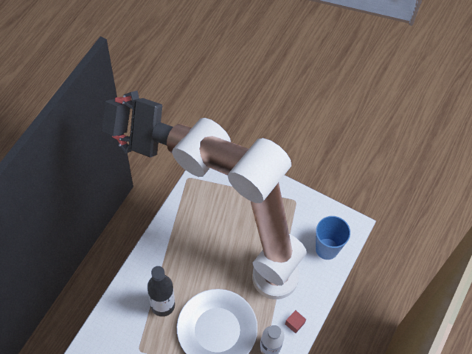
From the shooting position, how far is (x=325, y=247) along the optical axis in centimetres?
193.5

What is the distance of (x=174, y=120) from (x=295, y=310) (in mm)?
1199

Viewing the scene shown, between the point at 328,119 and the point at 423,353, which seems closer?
the point at 423,353

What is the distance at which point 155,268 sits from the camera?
1.76m

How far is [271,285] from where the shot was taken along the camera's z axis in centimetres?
195.5

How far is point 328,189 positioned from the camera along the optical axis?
2826 mm

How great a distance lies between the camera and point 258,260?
184.3cm

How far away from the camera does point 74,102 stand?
6.709 feet

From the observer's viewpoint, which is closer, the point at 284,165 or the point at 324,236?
the point at 284,165

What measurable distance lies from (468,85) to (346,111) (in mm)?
494

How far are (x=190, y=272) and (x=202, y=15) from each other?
145.6cm

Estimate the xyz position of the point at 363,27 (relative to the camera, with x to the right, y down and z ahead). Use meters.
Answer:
(0.505, -0.593, 3.160)

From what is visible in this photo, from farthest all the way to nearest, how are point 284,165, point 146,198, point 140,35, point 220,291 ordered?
point 140,35 → point 146,198 → point 220,291 → point 284,165

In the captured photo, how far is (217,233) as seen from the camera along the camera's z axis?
6.729 ft

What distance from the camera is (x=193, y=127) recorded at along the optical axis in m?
1.74

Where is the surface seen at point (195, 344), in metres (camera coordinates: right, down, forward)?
(-0.098, 0.402, 1.908)

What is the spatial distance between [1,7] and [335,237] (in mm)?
1824
